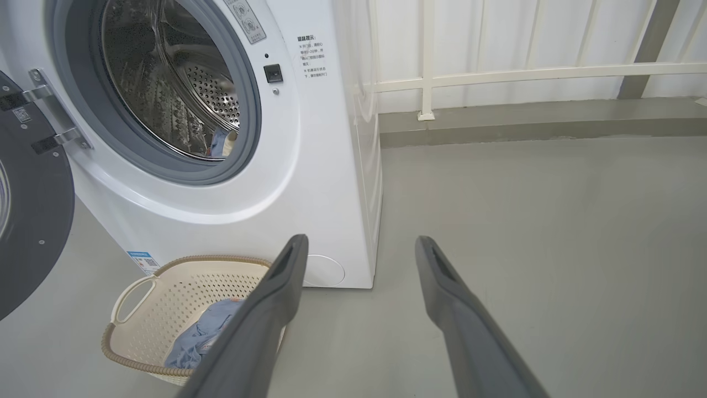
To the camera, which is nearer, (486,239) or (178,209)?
(178,209)

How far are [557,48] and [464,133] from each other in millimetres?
401

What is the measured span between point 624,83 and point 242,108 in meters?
1.32

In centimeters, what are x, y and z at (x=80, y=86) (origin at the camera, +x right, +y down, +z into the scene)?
(-41.0, -16.6, 39.1)

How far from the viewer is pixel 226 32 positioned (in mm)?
317

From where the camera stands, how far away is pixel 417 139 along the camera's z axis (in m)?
1.00

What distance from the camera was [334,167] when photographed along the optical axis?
0.39 m

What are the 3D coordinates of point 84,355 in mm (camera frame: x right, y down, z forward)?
(-570, 337, 545)

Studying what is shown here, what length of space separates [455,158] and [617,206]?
428 millimetres

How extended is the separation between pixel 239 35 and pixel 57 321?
32.57 inches

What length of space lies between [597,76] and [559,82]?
0.367 ft

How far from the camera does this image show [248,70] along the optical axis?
0.34m

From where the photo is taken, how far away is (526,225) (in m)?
0.62

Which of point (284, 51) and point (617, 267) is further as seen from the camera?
point (617, 267)

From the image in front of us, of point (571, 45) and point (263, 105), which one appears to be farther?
point (571, 45)

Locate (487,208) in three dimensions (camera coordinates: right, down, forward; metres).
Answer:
(0.344, 0.030, 0.689)

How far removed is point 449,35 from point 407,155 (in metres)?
0.42

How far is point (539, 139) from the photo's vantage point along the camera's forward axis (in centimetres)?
91.6

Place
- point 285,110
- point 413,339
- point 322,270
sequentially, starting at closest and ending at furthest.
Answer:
1. point 285,110
2. point 413,339
3. point 322,270

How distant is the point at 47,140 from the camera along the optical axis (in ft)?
1.30

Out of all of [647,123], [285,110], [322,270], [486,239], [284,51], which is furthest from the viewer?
[647,123]

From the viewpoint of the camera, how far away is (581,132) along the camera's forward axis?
87.7cm

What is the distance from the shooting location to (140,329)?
47.5cm
